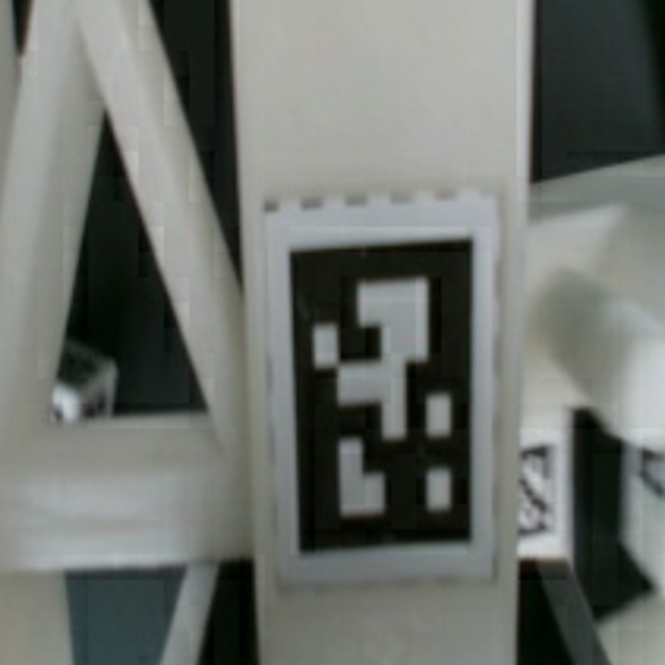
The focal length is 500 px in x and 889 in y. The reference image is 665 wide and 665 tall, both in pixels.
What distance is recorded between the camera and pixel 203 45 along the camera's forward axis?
0.20m

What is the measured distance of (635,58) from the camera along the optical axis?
0.19 metres

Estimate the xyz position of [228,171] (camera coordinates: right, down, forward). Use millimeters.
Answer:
(-42, -36, 201)

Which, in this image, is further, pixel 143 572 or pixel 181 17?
pixel 143 572

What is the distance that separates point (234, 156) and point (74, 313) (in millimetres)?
78

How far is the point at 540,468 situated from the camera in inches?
7.10

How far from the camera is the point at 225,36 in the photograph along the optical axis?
0.20 m

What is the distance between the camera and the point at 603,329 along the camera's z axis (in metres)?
0.11

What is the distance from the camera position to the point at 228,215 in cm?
20.3

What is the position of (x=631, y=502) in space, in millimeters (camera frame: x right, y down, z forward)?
(127, 41, 209)

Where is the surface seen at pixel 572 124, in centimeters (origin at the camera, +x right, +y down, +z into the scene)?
(9.4, -4.6, 19.3)

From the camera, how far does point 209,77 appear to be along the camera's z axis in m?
0.20

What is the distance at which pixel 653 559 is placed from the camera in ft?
0.67

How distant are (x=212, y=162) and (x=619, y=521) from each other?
0.628 feet

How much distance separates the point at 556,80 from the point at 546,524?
9.6 cm

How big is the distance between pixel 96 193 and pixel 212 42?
5.9 centimetres

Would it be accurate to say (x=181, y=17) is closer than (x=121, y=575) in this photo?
Yes

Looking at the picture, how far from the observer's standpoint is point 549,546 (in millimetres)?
183

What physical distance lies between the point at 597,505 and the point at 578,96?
9.7cm

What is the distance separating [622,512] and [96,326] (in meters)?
0.23

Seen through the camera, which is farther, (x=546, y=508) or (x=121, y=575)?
(x=121, y=575)
